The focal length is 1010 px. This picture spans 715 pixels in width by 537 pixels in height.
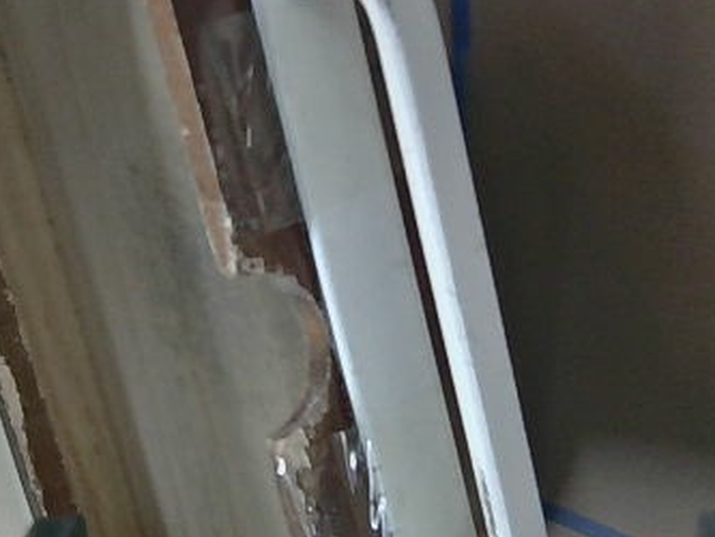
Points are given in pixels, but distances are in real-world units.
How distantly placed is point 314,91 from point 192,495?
22.9 centimetres

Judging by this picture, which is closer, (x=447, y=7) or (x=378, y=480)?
(x=378, y=480)

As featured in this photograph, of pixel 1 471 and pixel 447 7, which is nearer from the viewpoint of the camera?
pixel 1 471

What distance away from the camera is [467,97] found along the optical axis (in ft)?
1.336

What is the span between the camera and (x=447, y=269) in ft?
0.695

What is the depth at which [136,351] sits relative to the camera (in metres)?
0.396

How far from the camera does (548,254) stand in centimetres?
40.2

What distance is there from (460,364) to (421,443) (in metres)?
0.030

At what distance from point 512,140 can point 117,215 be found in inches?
6.09

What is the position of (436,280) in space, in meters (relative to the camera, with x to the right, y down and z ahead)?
(0.017, 0.003, 0.216)

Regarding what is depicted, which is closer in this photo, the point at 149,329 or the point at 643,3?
the point at 643,3

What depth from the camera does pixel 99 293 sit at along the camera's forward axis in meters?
0.393

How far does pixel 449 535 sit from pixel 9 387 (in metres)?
0.141

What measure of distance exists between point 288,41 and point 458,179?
47 mm

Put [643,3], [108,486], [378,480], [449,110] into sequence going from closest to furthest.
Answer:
[449,110], [378,480], [643,3], [108,486]

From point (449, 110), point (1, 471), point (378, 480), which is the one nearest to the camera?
point (449, 110)

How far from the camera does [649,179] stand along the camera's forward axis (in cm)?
35.5

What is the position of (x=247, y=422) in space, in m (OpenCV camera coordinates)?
(-0.039, 0.054, 0.354)

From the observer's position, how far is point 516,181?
402mm

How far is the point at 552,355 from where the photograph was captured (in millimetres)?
419

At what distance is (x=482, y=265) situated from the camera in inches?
8.61

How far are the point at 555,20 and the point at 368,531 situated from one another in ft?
0.677

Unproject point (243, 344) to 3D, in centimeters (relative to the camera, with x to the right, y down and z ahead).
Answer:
(-3.9, 2.6, 34.0)
